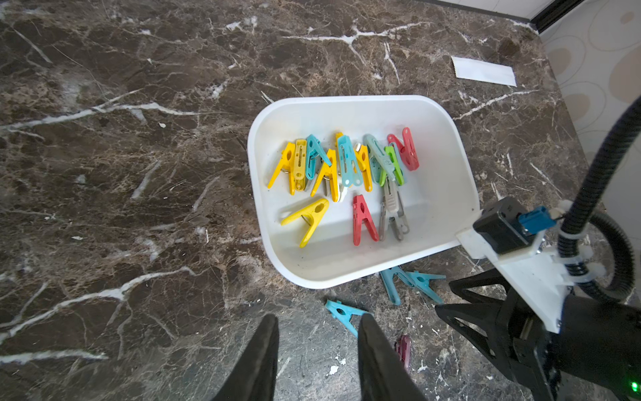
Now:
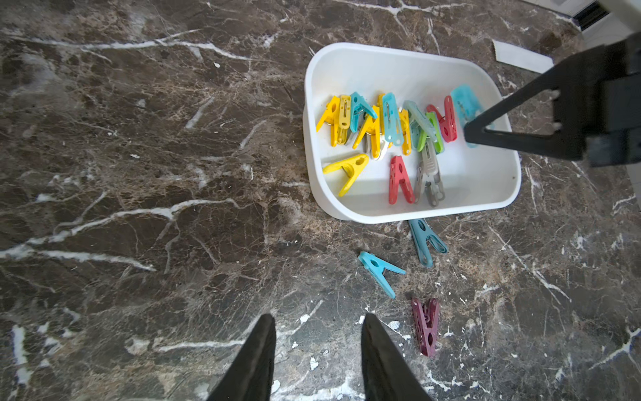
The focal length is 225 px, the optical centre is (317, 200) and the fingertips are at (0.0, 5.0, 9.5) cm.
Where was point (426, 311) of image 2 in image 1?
[398, 349]
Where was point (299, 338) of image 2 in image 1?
out of view
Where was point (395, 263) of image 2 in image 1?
[363, 306]
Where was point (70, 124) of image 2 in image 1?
[1, 214]
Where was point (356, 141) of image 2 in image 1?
[313, 188]
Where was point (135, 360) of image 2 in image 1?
out of view
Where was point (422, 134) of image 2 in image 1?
[382, 169]
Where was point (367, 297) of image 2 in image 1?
[337, 345]
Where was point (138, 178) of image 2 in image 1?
[82, 261]
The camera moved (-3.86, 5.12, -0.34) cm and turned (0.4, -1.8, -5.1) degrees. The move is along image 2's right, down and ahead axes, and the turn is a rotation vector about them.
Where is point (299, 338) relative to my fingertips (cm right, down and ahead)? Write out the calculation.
Same point in image 1: out of view, so can't triangulate
Depth ≈ 21.5 cm
Right of the camera ≈ -1.7 cm
Down from the camera ≈ 12.4 cm
Offset = (right, down, depth) - fingertips = (-1.7, 12.4, 21.5) - (0.0, 5.0, 9.5) = (-1.7, 7.4, 12.0) cm
Between the fingers? no
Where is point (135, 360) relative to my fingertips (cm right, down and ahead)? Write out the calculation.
Same point in image 1: out of view, so can't triangulate
Depth ≈ 17.8 cm
Right of the camera ≈ -14.5 cm
Down from the camera ≈ 11.9 cm
Offset = (right, down, depth) - fingertips = (-14.5, 11.9, 17.8) - (0.0, 5.0, 9.5) = (-14.5, 6.9, 8.3) cm
Between the fingers? no
